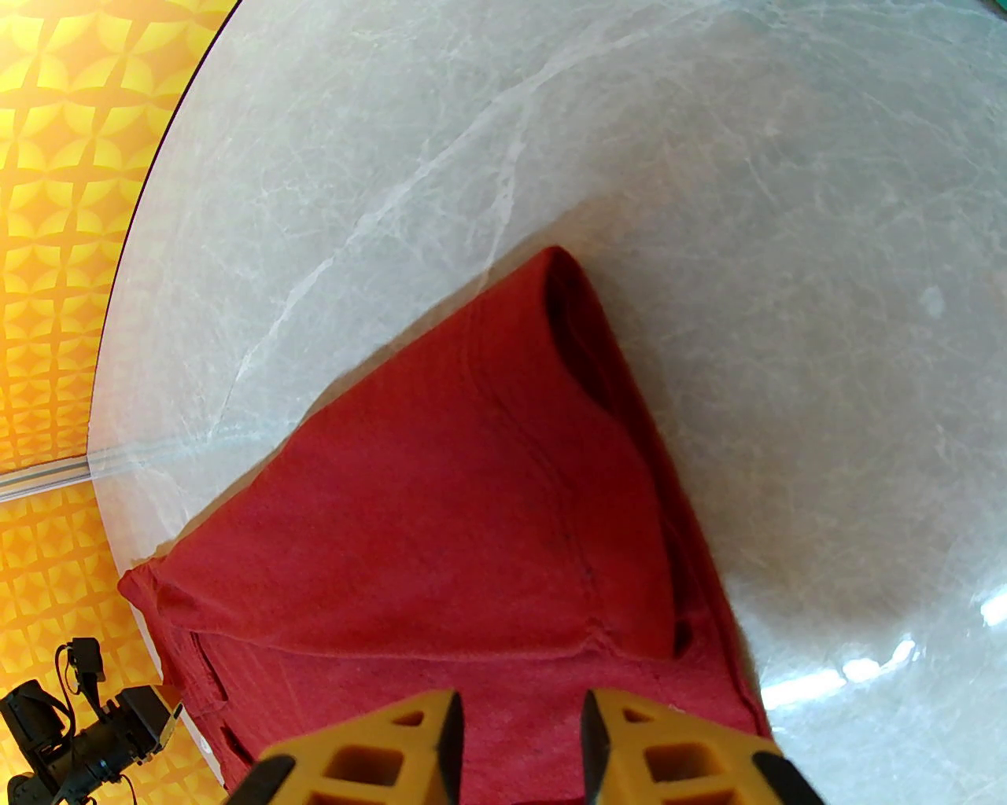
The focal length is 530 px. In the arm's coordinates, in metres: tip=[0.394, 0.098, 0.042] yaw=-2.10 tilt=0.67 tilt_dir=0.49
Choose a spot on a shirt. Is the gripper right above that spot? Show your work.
Shirt: at (441, 511)
Spot straight below the gripper: (586, 629)
Gap right in the picture ≈ -0.042 m
Gap up in the picture ≈ 0.022 m
Picture right, in the arm's axes = (cos(yaw), sin(yaw)) = (cos(-2.10), sin(-2.10)) = (-0.505, -0.863)
Picture up, in the arm's axes = (-sin(yaw), cos(yaw)) = (0.863, -0.505)
Move = gap right * picture right + gap up * picture up = -0.042 * (-0.505, -0.863) + 0.022 * (0.863, -0.505) = (0.040, 0.025) m
Target = tip + move = (0.394, 0.098) + (0.040, 0.025) = (0.434, 0.123) m
Length of the move = sqrt(0.040^2 + 0.025^2) = 0.047 m
Lined up (within 0.02 m)? 0.047 >= 0.02, so no
